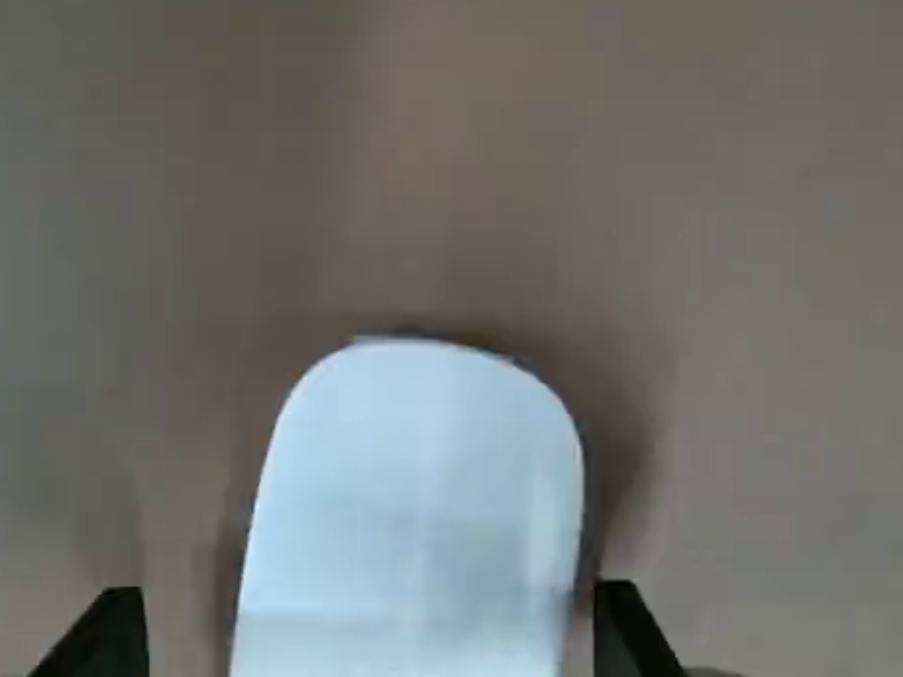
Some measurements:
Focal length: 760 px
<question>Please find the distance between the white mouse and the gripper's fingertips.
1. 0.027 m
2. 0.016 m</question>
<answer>1</answer>
